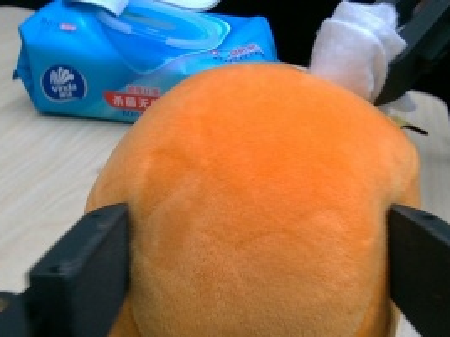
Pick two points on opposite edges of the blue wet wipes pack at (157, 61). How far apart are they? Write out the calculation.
True size: about 19.6 cm
Endpoints: (19, 61), (276, 61)
Size in pixels = 276 - 19 = 257 px
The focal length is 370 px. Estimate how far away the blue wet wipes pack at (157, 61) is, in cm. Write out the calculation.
Distance from the camera = focal length * true size / size in pixels = 370 * 19.6 / 257 = 28.2 cm
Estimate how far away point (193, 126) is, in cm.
8.6
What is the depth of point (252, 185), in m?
0.079
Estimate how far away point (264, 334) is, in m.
0.074
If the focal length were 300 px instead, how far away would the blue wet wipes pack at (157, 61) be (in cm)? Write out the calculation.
Distance from the camera = focal length * true size / size in pixels = 300 * 19.6 / 257 = 22.9 cm
